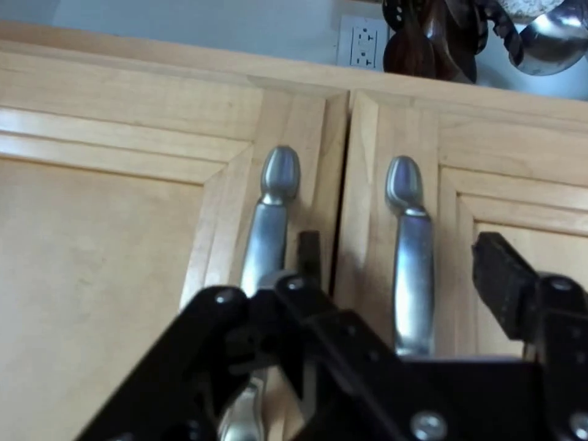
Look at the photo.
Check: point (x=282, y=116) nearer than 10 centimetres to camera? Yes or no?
No.
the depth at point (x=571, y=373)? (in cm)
7.9
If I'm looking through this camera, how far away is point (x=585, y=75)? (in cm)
58.1
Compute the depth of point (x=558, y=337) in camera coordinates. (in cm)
9.1
